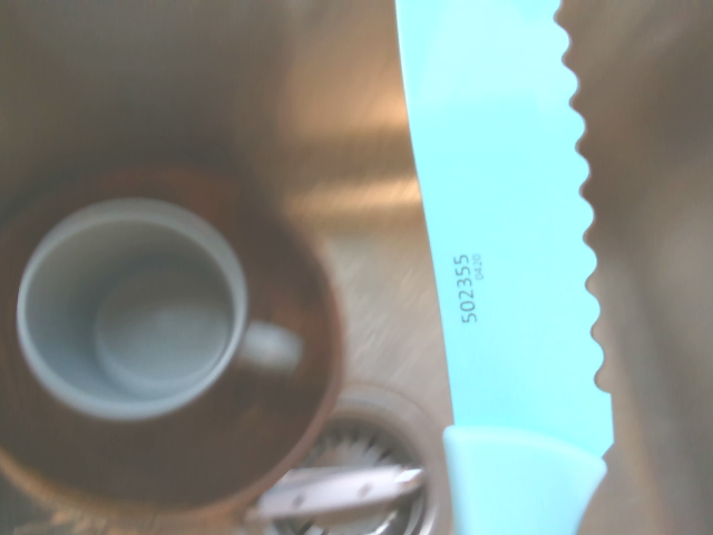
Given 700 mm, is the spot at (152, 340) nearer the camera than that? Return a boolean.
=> True
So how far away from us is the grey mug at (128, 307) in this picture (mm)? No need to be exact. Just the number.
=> 351
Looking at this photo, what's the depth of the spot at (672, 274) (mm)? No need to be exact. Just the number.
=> 361
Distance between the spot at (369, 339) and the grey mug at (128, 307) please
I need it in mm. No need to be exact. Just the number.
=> 132
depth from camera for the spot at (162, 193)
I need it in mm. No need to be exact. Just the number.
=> 345
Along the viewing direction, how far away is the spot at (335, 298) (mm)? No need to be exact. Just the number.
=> 334
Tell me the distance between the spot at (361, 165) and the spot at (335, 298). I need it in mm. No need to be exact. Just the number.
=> 106
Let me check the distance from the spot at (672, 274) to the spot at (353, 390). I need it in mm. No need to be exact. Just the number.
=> 182
